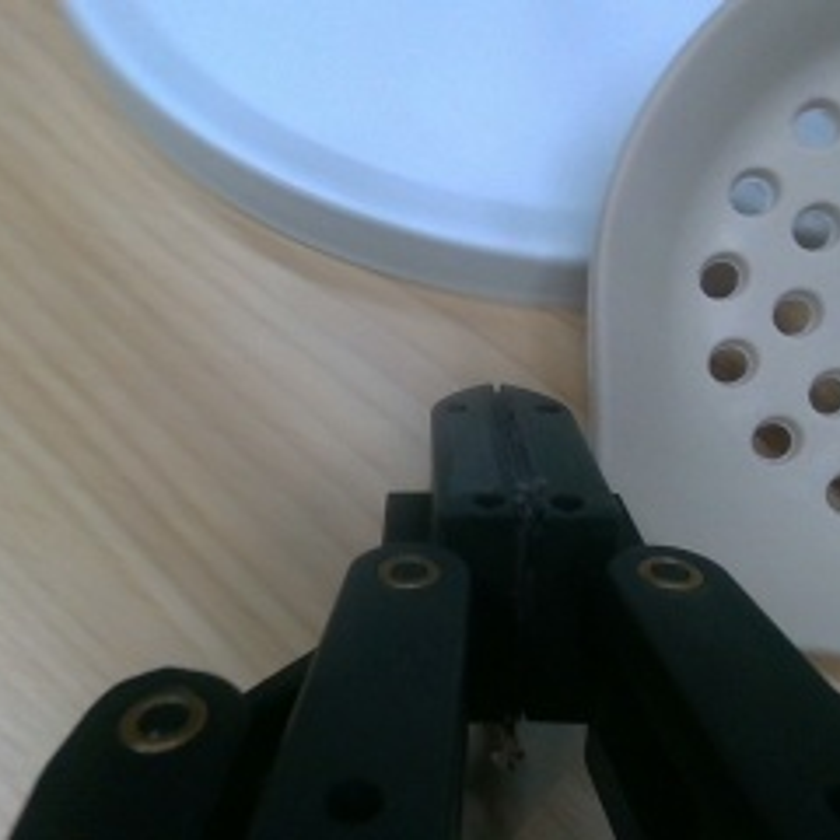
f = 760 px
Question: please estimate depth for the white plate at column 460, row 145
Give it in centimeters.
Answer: 13.1

